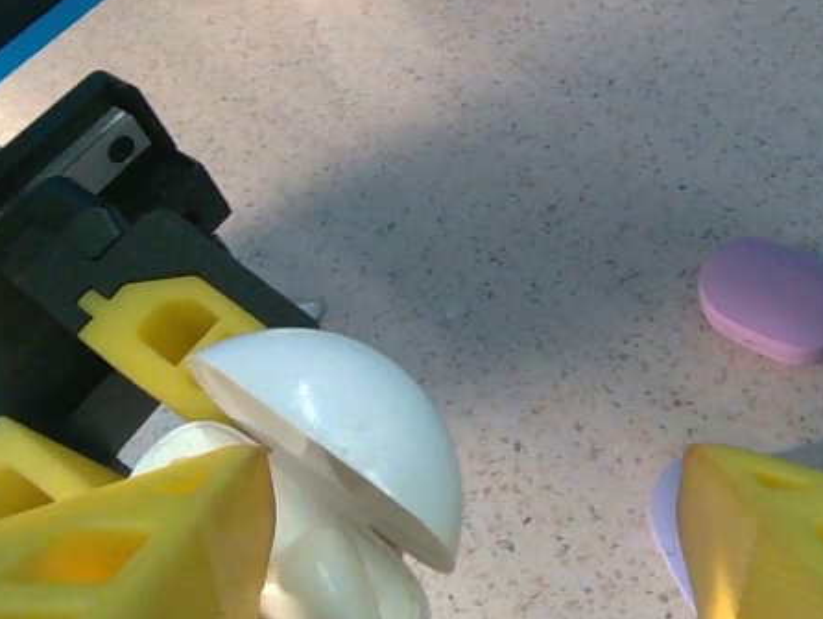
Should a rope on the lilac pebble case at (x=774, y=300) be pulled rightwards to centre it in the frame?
no
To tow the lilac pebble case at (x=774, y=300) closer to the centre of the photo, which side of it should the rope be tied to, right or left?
left
